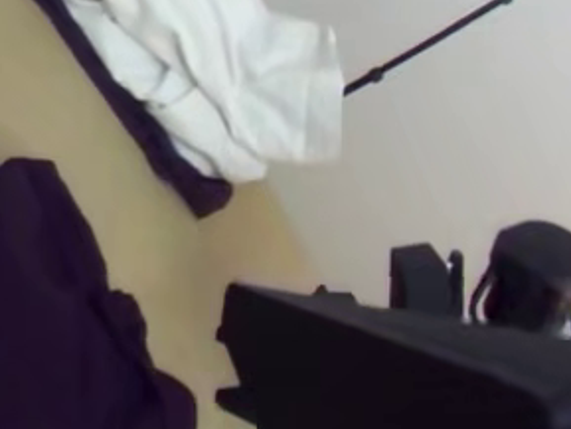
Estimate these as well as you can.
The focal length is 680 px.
Question: Is pixel [370, 18] farther from the camera than pixel [285, 366], or is it the other way around?
Answer: pixel [370, 18]

Question: How far is pixel [538, 6] from me, looking through this camera?
Answer: 5.3 feet

Question: Pixel [273, 115] from pixel [214, 380], distance?
Answer: 0.7 feet

Question: please estimate depth for pixel [214, 380]
Answer: 1.8 feet

Question: Camera-to-pixel [273, 115] range?
Answer: 1.9 feet

Question: Work out how far pixel [465, 60] is from the camera's viewpoint.
Answer: 5.7 feet

Question: What depth would a depth sensor at the camera report for pixel [354, 222]?
Answer: 6.5 feet

